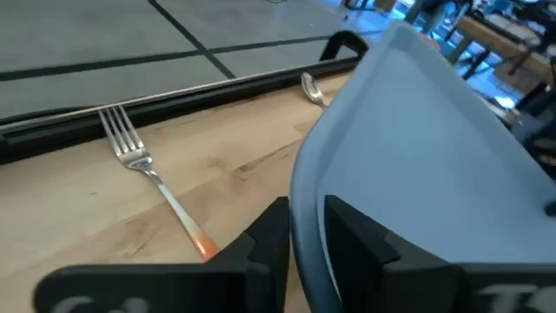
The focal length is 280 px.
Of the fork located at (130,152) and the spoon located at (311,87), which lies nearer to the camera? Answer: In the depth comparison of the fork located at (130,152) and the spoon located at (311,87), the closer one is the fork.
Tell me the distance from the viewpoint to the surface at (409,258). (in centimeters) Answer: The distance between the lens and the surface at (409,258) is 6.0 cm.
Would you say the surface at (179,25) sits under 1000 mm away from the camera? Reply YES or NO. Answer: NO.
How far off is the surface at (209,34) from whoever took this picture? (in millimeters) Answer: The distance between the lens and the surface at (209,34) is 2285 mm.
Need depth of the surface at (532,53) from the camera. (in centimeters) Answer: Seen from the camera, the surface at (532,53) lies at a depth of 147.8 cm.
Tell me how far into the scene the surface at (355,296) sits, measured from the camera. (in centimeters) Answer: The surface at (355,296) sits 7.1 cm from the camera.
